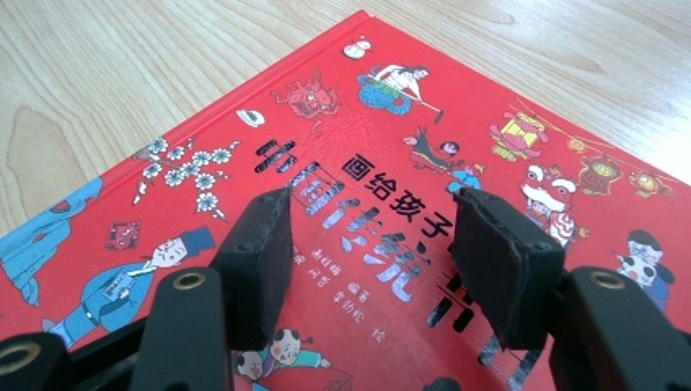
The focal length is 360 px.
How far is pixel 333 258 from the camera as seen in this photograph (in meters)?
0.11

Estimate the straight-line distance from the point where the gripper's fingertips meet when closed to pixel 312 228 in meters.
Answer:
0.02

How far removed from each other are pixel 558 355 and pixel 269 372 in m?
0.07

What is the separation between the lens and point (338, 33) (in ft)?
0.55

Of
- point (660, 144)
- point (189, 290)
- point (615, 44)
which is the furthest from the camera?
point (615, 44)

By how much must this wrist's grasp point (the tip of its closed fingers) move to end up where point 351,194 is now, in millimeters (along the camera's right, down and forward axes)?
(-7, -7, 8)

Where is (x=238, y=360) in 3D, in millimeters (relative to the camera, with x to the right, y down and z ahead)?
(-28, 44, 94)

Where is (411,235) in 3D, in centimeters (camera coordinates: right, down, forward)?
(2.1, 1.3, 11.3)

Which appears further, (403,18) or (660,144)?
(403,18)

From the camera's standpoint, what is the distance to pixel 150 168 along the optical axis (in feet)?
0.42

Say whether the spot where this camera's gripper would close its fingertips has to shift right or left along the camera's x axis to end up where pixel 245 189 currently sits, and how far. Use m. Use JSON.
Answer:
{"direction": "left", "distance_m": 0.043}

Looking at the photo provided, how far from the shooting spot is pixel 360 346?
96 millimetres

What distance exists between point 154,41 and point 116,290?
0.14 metres

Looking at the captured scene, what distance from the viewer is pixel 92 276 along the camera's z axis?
107mm

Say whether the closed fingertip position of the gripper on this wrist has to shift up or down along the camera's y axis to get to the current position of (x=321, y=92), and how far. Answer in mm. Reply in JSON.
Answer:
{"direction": "up", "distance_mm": 49}

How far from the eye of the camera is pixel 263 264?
0.07m

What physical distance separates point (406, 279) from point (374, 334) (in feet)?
0.06

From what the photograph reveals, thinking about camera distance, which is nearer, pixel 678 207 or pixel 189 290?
pixel 189 290

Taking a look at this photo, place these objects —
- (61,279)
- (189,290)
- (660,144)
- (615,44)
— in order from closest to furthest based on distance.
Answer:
(189,290), (61,279), (660,144), (615,44)

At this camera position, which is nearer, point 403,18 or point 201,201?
point 201,201

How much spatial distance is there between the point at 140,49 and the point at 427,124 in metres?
0.15

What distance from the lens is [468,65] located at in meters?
0.17

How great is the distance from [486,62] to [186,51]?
0.15 m

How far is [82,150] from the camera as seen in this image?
0.477ft

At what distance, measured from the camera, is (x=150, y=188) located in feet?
0.40

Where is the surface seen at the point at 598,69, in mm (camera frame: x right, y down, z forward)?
(123, -61, 170)

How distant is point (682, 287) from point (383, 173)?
3.74 inches
